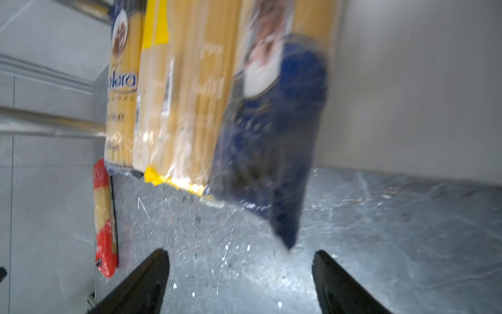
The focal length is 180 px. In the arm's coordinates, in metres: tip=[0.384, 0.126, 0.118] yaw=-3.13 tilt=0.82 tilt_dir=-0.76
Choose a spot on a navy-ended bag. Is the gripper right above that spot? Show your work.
Navy-ended bag: at (271, 152)
Where the gripper would land: (302, 215)
Error right in the picture ≈ 0.019 m (measured parallel to the ground, though from here the point appears left of the landing spot)
Error up in the picture ≈ 0.053 m
Picture right, in the arm's axes = (cos(yaw), sin(yaw)) = (cos(-3.13), sin(-3.13)) = (-1.000, -0.012)
Picture up, in the arm's axes = (-sin(yaw), cos(yaw)) = (0.012, -1.000)
Move = error right × picture right + error up × picture up = 0.019 × (-1.000, -0.012) + 0.053 × (0.012, -1.000) = (-0.018, -0.053) m
Goal = tip + move = (0.384, 0.126) + (-0.018, -0.053) = (0.366, 0.073) m
Length of the move = √((-0.018)² + (-0.053)²) = 0.056 m
Lined up (within 0.02 m)? 0.056 ≥ 0.02, so no
